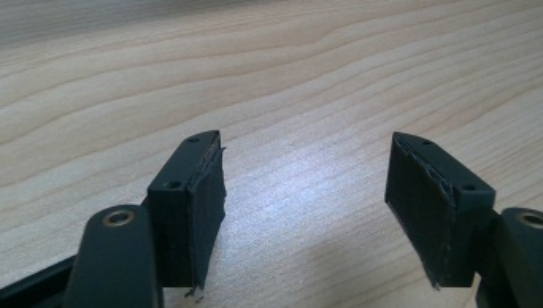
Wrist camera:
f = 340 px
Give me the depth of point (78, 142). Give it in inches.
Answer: Roughly 4.7 in from the viewpoint.
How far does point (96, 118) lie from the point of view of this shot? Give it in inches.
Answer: Maybe 5.0 in.
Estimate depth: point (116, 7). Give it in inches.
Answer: I'd say 6.1 in.
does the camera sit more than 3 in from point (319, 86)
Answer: Yes
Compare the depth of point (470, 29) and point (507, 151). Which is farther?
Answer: That would be point (470, 29).
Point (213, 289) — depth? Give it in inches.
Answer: Roughly 4.1 in from the viewpoint.
